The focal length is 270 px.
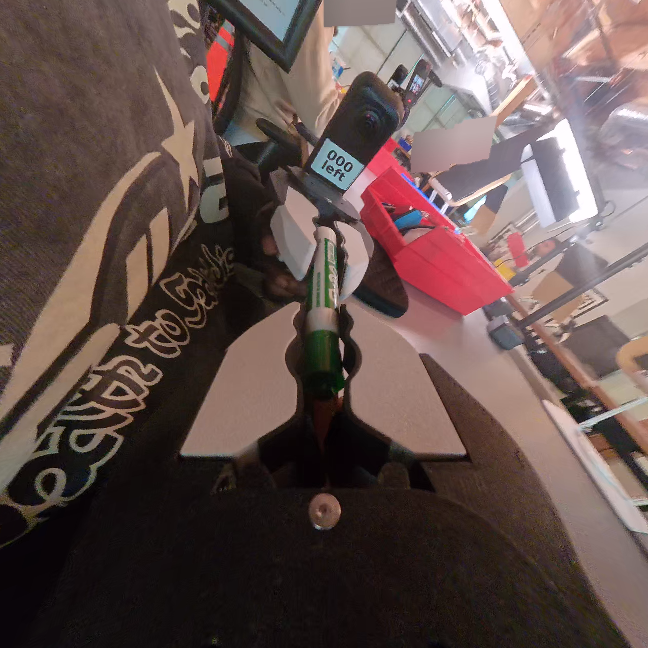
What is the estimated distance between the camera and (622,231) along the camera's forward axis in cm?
407.4

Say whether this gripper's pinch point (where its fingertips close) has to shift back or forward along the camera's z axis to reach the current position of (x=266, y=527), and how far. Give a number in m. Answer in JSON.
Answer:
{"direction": "back", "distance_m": 0.097}

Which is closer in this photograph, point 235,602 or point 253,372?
point 235,602

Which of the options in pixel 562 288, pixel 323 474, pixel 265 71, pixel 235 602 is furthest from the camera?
pixel 562 288

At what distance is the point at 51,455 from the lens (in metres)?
0.10

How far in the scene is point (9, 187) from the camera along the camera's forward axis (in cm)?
6.4

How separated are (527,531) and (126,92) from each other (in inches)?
7.03

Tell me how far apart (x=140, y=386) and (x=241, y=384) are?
0.251 feet

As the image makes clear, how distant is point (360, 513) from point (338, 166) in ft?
0.83

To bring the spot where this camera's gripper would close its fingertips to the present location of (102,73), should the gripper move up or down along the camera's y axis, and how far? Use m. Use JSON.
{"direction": "up", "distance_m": 0.078}

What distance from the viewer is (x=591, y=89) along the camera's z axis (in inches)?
147.07

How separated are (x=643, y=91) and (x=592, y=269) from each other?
3.68 meters

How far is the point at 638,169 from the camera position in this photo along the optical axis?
384.8cm

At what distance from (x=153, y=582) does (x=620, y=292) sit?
561.2 cm

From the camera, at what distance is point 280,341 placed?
100mm

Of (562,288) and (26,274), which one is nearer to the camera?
(26,274)

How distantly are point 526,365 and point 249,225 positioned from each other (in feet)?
2.57

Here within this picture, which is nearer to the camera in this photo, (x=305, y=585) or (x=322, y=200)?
(x=305, y=585)

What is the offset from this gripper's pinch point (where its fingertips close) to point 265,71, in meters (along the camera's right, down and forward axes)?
(-0.167, -0.717, 0.637)

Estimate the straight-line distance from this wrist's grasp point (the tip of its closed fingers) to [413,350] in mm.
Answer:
60

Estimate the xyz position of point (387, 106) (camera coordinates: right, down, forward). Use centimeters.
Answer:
(4.6, -15.7, 19.7)

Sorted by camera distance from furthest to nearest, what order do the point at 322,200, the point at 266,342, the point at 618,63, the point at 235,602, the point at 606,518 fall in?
the point at 618,63 > the point at 606,518 > the point at 322,200 > the point at 266,342 > the point at 235,602

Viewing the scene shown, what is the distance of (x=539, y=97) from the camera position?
4.21 metres

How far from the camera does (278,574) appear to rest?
0.04 meters

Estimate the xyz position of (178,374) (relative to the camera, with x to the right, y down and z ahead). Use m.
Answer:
(-0.077, 0.027, 0.144)

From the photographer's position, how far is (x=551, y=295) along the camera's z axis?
76.70 inches

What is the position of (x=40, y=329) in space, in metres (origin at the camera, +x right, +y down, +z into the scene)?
(-0.076, 0.001, 0.073)
